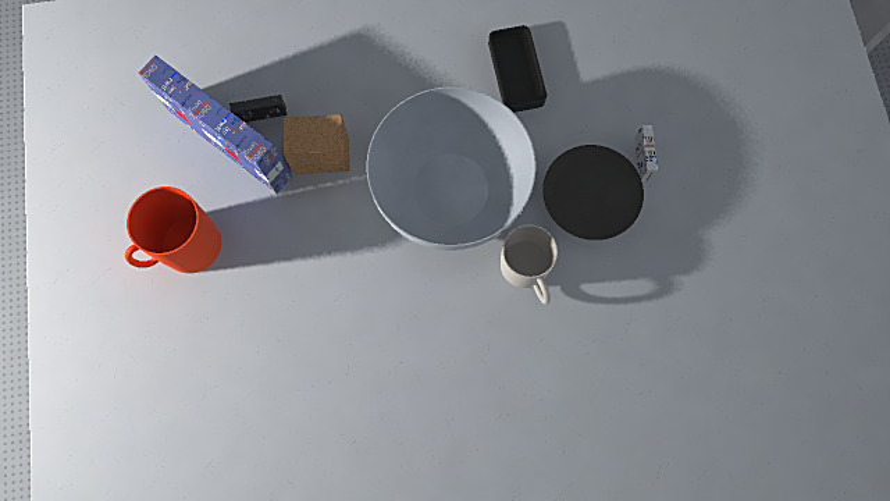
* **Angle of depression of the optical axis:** 75 deg
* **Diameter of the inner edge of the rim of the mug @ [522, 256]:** 0.07 meters
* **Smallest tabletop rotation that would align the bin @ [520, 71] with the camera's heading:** 11 deg
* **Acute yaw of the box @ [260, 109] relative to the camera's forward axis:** 80 deg
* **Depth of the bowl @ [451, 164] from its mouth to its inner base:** 0.10 meters
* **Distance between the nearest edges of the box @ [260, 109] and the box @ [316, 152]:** 0.04 meters
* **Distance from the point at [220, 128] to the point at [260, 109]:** 0.12 meters
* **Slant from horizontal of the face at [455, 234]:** 40 deg
